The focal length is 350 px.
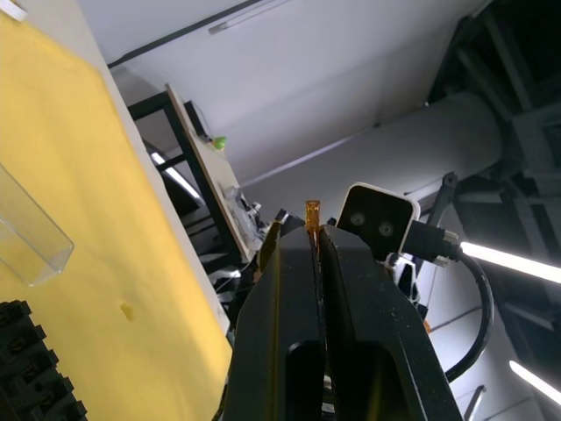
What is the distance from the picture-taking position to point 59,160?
341 millimetres

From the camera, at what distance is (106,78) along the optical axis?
65.5cm

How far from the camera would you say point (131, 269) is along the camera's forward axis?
1.262 feet

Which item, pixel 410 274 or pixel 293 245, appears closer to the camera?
pixel 293 245

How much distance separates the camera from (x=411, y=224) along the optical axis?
0.189m

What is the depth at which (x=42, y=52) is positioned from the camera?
1.383 feet

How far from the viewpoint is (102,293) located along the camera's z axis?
0.305 m

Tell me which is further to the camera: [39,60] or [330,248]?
[39,60]

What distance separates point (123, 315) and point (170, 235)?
28.3cm

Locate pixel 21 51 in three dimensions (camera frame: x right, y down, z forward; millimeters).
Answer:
(-280, -175, 374)

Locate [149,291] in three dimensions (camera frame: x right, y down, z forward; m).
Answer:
(-0.151, 0.094, 0.405)

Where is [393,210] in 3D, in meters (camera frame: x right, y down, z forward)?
(0.065, -0.001, 0.195)

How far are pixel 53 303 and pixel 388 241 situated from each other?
225 mm

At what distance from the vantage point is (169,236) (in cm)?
58.7

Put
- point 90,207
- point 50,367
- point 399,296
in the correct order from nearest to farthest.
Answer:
point 399,296
point 50,367
point 90,207

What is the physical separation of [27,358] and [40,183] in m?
0.179

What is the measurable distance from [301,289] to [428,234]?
147mm

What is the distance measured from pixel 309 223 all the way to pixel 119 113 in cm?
63.1

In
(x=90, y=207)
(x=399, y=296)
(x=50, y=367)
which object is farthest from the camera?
(x=90, y=207)

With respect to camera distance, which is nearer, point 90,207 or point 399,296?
point 399,296

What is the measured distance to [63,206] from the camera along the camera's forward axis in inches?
12.15

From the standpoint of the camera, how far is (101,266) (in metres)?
0.324
